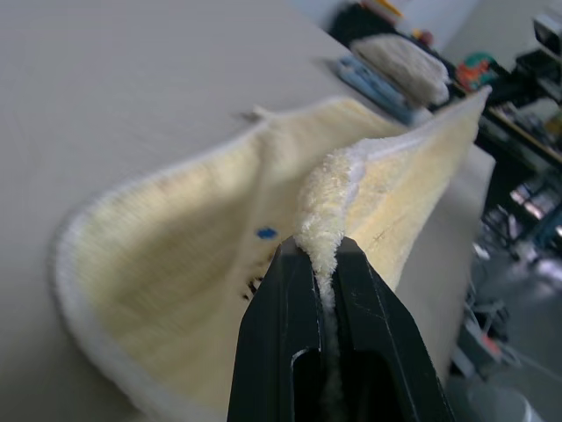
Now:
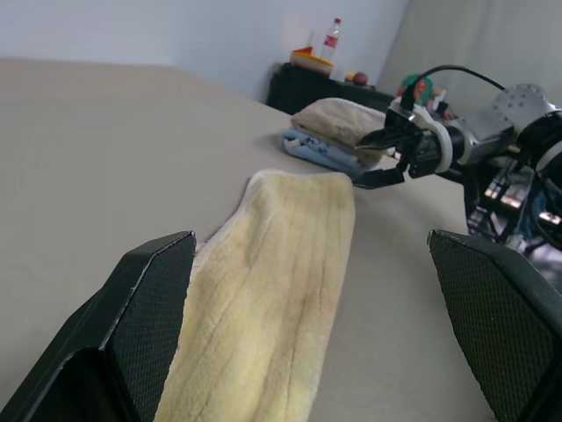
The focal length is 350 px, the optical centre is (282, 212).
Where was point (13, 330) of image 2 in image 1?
[117, 111]
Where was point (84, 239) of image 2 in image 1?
[167, 75]
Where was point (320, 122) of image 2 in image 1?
[379, 55]
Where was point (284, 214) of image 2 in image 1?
[330, 116]
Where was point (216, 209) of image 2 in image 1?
[273, 95]
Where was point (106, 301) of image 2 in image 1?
on the gripper
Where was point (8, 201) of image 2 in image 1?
[108, 29]
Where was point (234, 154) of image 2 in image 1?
[293, 62]
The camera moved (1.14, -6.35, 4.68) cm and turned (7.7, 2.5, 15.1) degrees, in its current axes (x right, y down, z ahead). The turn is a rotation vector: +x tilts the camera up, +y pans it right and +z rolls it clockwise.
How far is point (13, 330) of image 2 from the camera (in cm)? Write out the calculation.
Same point in image 1: (117, 111)
Lens distortion: small
Corrected for the turn = (117, 111) rotated by (-7.7, -2.5, -15.1) degrees = (87, 206)
Disparity in y = 206 - 330 = -124 px
Pixels from centre = 206 - 212 = -6 px
Depth = (focal length * move down - pixels from centre * move ahead) / disparity = (350 * (-6.35) - (-6) * 4.68) / (-124) = (-2222.5 - (-28.08)) / (-124) = -2194.42 / (-124) = 17.7 cm
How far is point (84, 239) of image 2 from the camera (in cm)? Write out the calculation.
Same point in image 1: (167, 75)
Lens distortion: small
Corrected for the turn = (167, 75) rotated by (-7.7, -2.5, -15.1) degrees = (129, 160)
Disparity in y = 160 - 239 = -79 px
Pixels from centre = 160 - 212 = -52 px
Depth = (focal length * move down - pixels from centre * move ahead) / disparity = (350 * (-6.35) - (-52) * 4.68) / (-79) = (-2222.5 - (-243.36)) / (-79) = -1979.14 / (-79) = 25.1 cm
